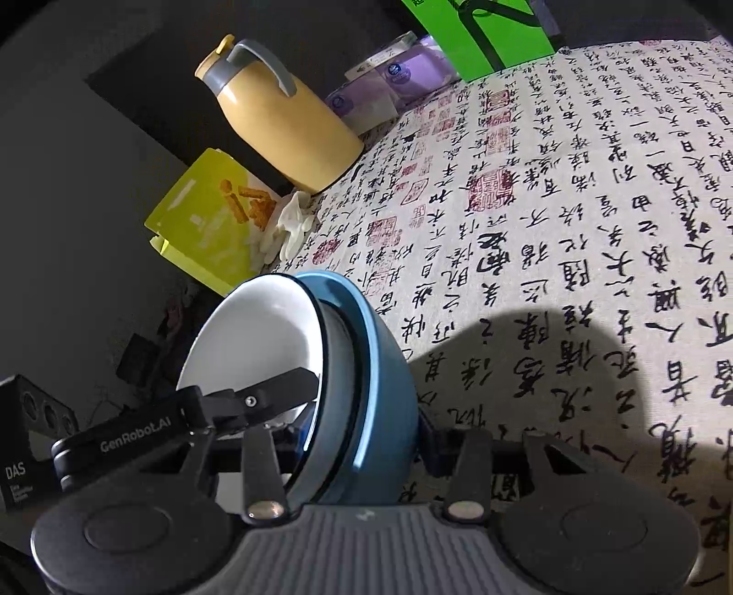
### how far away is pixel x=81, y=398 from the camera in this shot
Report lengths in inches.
approx. 64.4in

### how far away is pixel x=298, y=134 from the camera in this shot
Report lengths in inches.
approx. 18.5in

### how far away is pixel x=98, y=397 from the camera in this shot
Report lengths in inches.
approx. 68.2in

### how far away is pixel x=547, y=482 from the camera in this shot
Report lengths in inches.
approx. 2.4in

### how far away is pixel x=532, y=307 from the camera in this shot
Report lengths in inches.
approx. 7.7in

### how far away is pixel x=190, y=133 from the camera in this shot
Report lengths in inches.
approx. 88.3in

